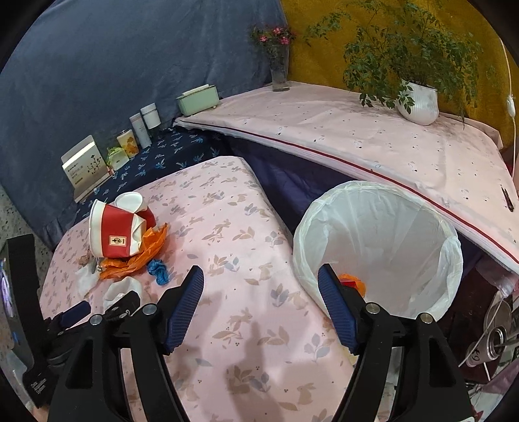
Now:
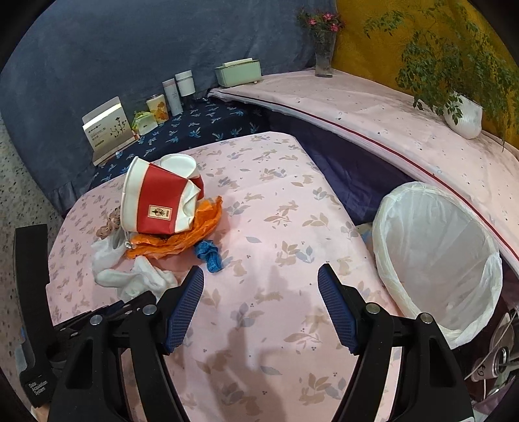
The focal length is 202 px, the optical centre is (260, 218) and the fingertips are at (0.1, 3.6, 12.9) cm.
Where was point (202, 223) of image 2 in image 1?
[148, 246]
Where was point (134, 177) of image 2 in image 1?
[95, 215]
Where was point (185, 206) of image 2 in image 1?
[134, 234]
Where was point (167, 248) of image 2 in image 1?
[125, 268]
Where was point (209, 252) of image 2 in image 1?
[158, 269]
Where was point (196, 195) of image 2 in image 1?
[142, 225]
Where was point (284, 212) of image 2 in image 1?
[219, 230]
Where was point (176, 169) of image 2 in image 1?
[127, 206]
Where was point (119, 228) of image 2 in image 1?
[93, 256]
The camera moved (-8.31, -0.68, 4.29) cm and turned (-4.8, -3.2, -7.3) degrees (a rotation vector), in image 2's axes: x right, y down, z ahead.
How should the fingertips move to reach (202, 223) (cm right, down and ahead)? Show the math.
Match in image 1: (148, 246)
Lens distortion: too large to triangulate
Depth: about 22.2 cm
Right of the camera: about -6.7 cm
Down from the camera: about 0.6 cm
Offset = (right, down, depth) - fingertips = (-6.7, 0.6, 22.2) - (0.1, 3.6, 12.9) = (-6.8, -3.0, 9.3) cm
Between the fingers? no
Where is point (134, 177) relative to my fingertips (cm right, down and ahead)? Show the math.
Match in image 1: (95, 215)
Lens distortion: too large to triangulate
Depth: about 17.8 cm
Right of the camera: about -13.2 cm
Down from the camera: about -4.3 cm
Offset = (right, down, depth) - fingertips = (-13.2, -4.3, 17.8) - (0.1, 3.6, 12.9) = (-13.3, -7.9, 4.9) cm
Between the fingers? no
